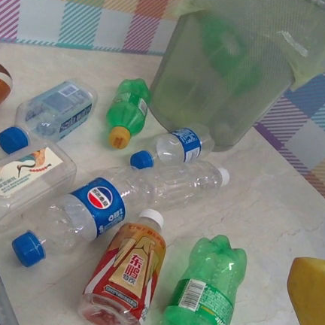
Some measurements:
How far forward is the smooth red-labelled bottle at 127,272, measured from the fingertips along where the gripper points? Still 0.12 m.
